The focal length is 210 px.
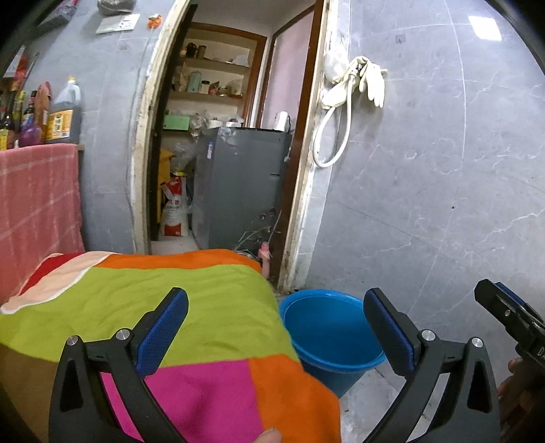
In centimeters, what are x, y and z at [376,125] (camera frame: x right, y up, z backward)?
(41.1, 41.4, -68.7)

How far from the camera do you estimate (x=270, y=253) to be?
1.205 metres

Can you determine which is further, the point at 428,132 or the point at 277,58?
the point at 277,58

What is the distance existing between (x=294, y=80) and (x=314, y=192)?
927 millimetres

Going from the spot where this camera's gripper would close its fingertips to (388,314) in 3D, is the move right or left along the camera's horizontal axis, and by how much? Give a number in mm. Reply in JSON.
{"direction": "right", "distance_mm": 53}

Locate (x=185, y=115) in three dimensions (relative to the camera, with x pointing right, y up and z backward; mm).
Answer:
(-780, 1011, -1537)

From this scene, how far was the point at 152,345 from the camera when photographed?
0.065 m

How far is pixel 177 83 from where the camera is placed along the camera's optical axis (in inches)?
55.85

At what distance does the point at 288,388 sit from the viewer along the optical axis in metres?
0.168

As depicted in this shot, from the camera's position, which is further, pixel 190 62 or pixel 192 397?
pixel 190 62

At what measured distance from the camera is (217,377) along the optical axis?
165mm

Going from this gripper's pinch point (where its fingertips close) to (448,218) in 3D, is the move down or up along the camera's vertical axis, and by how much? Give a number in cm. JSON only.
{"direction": "up", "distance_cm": 7.0}

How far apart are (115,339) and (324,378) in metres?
0.370

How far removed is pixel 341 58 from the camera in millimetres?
667

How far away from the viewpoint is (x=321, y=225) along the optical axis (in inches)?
40.56

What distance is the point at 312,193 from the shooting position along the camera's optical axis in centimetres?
95.8

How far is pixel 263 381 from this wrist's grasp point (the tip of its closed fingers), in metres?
0.125

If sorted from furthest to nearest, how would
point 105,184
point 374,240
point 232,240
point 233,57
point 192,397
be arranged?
point 233,57
point 232,240
point 374,240
point 105,184
point 192,397

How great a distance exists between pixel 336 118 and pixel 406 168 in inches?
17.17

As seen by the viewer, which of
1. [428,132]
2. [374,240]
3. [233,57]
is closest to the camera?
[428,132]

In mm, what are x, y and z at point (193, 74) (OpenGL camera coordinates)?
(-753, 1462, -1464)

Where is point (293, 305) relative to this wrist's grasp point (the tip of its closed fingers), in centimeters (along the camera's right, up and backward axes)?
(4.7, -14.4, -34.1)

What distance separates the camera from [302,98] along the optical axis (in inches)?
34.34

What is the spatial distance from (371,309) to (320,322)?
488mm

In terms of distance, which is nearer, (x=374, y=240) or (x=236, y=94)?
(x=374, y=240)

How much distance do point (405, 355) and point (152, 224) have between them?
1654 mm

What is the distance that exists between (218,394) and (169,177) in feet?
5.411
